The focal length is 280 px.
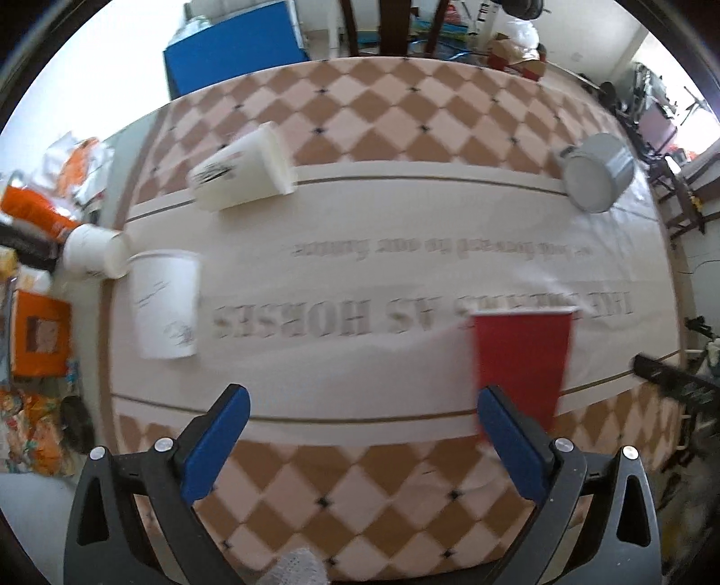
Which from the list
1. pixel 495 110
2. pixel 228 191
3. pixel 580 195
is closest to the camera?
pixel 228 191

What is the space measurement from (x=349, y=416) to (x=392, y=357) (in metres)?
0.06

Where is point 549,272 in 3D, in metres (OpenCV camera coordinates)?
(0.194, -0.033, 0.237)

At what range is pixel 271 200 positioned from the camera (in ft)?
0.83

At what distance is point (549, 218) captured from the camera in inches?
9.74

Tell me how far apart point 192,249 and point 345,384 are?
0.681 feet

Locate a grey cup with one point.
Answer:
[593,173]

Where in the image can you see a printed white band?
[405, 279]

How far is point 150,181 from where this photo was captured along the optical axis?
26.9 centimetres

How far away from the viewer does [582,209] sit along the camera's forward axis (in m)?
0.24

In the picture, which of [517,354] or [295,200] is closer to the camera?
[517,354]

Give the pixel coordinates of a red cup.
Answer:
(522,365)

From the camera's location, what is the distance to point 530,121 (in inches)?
10.77

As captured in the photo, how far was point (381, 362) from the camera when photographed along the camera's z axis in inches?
8.93

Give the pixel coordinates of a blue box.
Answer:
(229,54)

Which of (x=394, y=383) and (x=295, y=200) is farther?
(x=295, y=200)

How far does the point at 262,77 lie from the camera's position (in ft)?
0.96

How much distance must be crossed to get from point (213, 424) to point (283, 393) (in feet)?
0.49

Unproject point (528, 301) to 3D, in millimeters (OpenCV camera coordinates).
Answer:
(161, -3, 232)

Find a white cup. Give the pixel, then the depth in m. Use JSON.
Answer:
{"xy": [243, 168], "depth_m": 0.197}

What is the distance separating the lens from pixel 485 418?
102 mm

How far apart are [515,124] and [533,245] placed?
0.613 ft
